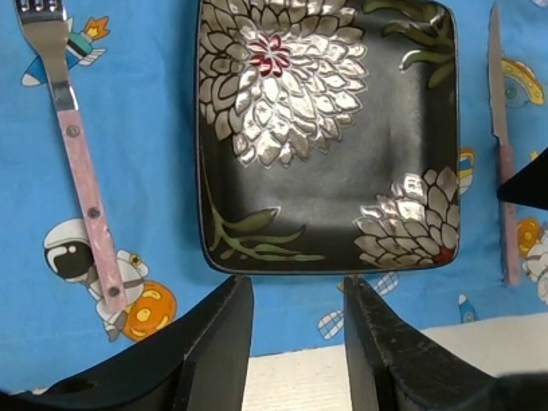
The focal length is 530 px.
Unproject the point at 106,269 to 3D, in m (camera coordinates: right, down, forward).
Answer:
(-0.094, 0.036, 0.302)

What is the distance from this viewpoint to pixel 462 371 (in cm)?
7.7

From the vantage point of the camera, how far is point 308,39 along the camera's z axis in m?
0.349

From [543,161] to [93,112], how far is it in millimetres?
307

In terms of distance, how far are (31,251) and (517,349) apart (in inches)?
14.64

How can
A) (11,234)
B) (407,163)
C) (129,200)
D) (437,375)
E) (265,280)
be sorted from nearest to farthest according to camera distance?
1. (437,375)
2. (11,234)
3. (129,200)
4. (265,280)
5. (407,163)

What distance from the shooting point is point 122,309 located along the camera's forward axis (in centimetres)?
30.9

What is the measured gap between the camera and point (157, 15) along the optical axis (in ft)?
1.066

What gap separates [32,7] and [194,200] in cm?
13.6

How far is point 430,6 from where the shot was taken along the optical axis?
0.370m

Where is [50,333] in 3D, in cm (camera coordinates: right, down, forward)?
(-12.3, 7.1, 29.5)

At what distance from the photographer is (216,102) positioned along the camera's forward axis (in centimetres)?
32.1

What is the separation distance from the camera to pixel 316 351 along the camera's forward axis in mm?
354

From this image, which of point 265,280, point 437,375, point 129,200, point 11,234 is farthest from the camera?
point 265,280

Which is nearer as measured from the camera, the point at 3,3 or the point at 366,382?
the point at 366,382

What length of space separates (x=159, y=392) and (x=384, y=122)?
33.2 cm

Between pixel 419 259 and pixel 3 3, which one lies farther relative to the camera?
pixel 419 259

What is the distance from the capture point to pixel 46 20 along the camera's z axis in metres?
0.302

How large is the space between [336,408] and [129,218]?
19.0 cm

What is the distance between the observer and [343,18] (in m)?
0.355

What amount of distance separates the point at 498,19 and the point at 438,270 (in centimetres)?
21.4

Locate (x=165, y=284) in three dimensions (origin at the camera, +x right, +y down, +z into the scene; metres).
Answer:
(-0.064, 0.047, 0.318)
